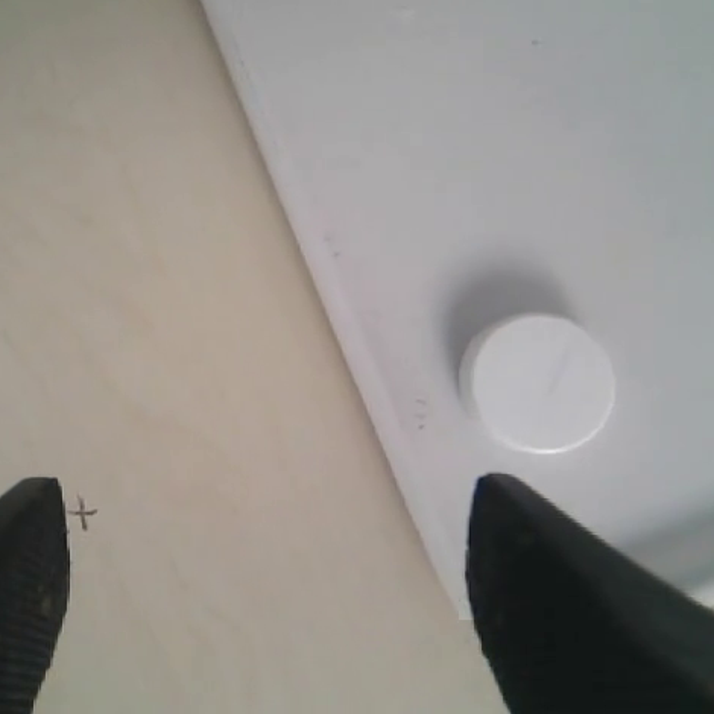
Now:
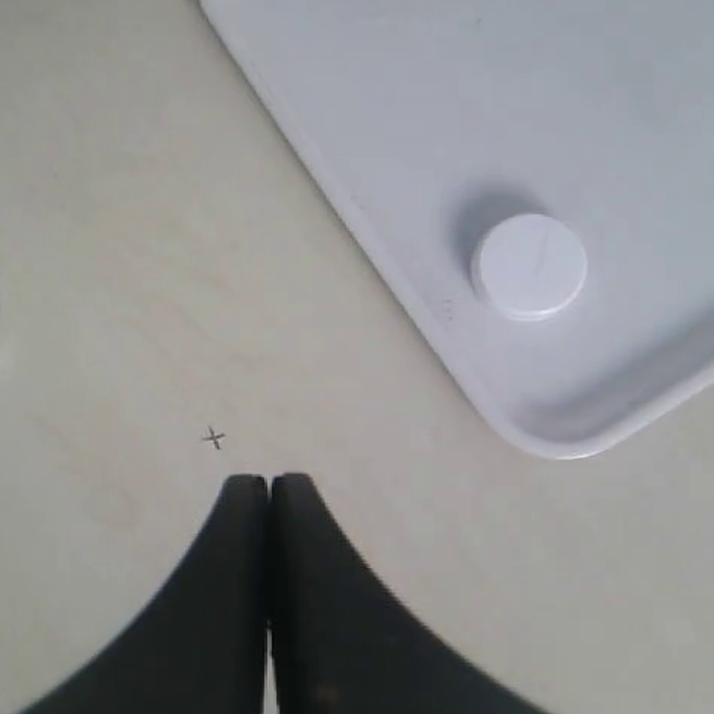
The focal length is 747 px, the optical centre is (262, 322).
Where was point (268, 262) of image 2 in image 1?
[200, 297]
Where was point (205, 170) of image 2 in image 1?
[145, 157]
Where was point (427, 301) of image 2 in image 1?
[394, 397]
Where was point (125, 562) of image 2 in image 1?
out of view
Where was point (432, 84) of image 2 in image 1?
[463, 110]
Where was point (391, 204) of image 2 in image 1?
[375, 257]
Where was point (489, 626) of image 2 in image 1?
out of view
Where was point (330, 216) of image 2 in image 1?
[293, 255]
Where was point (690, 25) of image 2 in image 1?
out of view
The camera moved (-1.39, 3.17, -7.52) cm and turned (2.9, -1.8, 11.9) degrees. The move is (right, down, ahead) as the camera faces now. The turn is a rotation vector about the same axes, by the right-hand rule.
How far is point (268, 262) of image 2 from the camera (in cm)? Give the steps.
In image 1: (200, 297)
Lens distortion: small
Corrected for the turn = (200, 297) rotated by (-2.9, 1.8, -11.9) degrees = (224, 345)
Disparity in y = 345 − 262 = 83 px
Pixels from centre = 345 − 322 = 23 px
Depth = (focal length × move down − pixels from centre × move ahead) / disparity = (747 × 3.17 − 23 × (-7.52)) / 83 = (2367.99 − (-172.96)) / 83 = 2540.95 / 83 = 30.6 cm
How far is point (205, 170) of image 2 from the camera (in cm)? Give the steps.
In image 1: (145, 157)
Lens distortion: small
Corrected for the turn = (145, 157) rotated by (-2.9, 1.8, -11.9) degrees = (143, 221)
Disparity in x = 143 − 205 = -62 px
Pixels from centre = 143 − 262 = -119 px
Depth = (focal length × move right − pixels from centre × move ahead) / disparity = (747 × (-1.39) − (-119) × (-7.52)) / (-62) = (-1038.33 − 894.88) / (-62) = -1933.21 / (-62) = 31.2 cm
